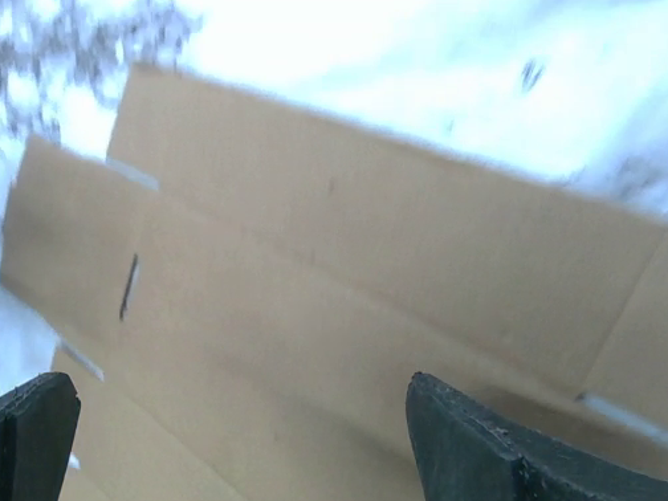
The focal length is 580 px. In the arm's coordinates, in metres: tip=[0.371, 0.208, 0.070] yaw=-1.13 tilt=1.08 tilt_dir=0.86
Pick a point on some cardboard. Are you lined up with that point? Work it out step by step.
Cardboard: at (339, 261)
Going straight down, the gripper lands at: (345, 376)
Error right in the image ≈ 0.000 m
Error up in the image ≈ 0.039 m
Image right, in the arm's axes = (cos(yaw), sin(yaw)) = (cos(-1.13), sin(-1.13)) = (0.427, -0.904)
Image up, in the arm's axes = (-sin(yaw), cos(yaw)) = (0.904, 0.427)
Move = error right · image right + error up · image up = 0.000 · (0.427, -0.904) + 0.039 · (0.904, 0.427) = (0.035, 0.017) m
Target = tip + move = (0.371, 0.208) + (0.035, 0.017) = (0.406, 0.225) m
Length of the move = √(0.035² + 0.017²) = 0.039 m
Lined up (within 0.02 m)? 0.039 ≥ 0.02, so no
